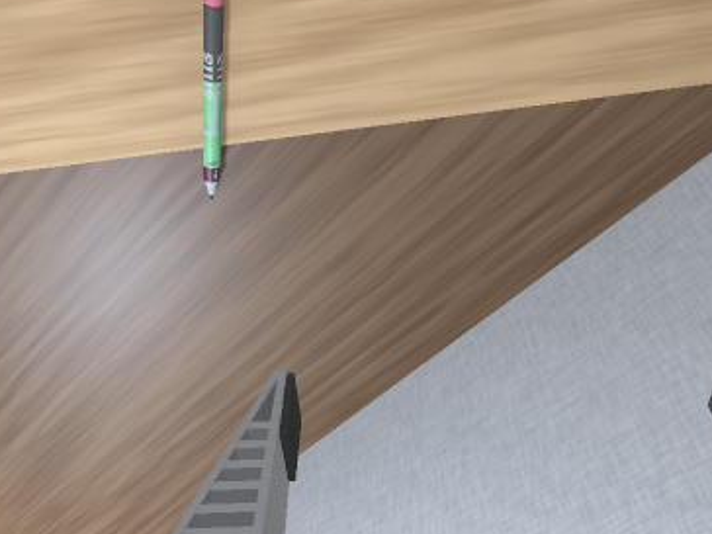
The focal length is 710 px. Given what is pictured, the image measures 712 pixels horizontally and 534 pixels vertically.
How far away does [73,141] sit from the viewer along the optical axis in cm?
36.0

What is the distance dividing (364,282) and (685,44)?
0.691 ft

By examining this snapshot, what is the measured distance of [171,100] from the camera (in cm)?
34.7

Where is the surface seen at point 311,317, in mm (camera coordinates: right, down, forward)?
(-27, 31, 434)

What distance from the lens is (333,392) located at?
47.4cm

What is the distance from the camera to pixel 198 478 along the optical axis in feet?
1.735

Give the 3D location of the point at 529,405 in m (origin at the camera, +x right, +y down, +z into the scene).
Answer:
(0.156, 0.125, 0.632)

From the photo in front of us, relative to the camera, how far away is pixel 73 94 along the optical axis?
34.5 cm

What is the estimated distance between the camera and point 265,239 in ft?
1.306

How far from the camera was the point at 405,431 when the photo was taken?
2.456 feet

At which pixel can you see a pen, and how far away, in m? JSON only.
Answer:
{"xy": [212, 79], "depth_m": 0.331}

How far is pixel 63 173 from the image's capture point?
371 mm
